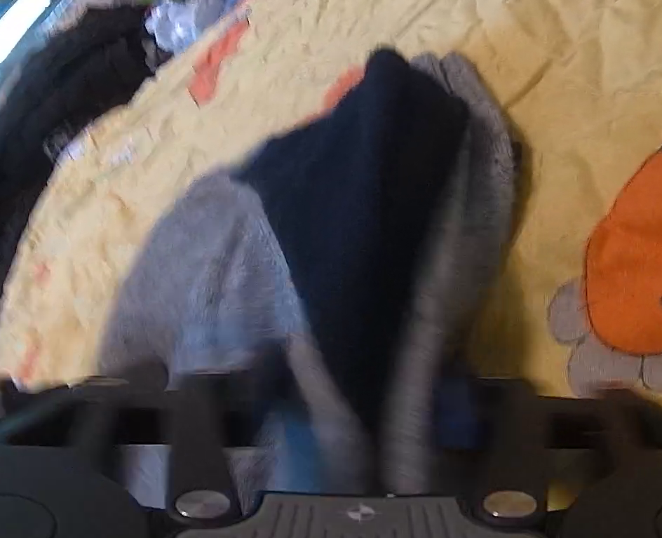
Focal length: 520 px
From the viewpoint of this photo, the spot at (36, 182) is 88.4 cm away.
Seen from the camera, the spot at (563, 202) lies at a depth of 14.8 cm.
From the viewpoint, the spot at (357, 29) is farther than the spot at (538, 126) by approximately 15.6 cm.
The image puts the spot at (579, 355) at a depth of 12.4 cm.
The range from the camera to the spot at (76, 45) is 84.9 cm.
